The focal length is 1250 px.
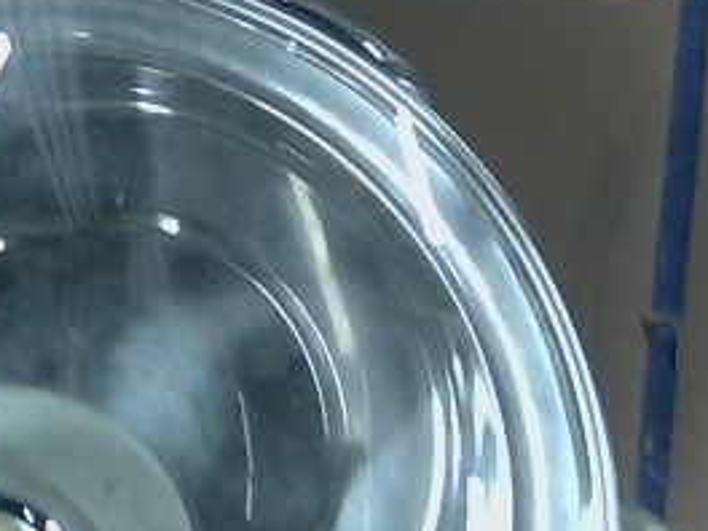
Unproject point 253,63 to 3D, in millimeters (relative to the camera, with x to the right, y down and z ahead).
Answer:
(-22, -43, 266)

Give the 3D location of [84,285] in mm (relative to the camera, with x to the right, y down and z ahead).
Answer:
(-77, 6, 350)

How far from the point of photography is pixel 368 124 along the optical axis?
266 mm

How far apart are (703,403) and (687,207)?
0.202 ft

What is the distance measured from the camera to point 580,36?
0.390m

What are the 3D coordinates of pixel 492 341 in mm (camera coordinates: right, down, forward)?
(30, 17, 276)

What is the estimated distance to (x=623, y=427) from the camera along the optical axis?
1.307 feet

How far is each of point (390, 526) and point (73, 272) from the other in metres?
0.113

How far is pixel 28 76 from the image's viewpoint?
0.928 feet

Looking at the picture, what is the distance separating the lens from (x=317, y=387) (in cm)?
35.9

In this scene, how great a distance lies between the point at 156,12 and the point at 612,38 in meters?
0.178

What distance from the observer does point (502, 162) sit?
0.392 metres

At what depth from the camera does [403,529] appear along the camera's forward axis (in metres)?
0.339

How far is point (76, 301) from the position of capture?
0.351m

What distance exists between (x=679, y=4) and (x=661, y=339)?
0.103 meters

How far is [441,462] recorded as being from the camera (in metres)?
0.327

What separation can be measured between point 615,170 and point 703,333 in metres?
0.058
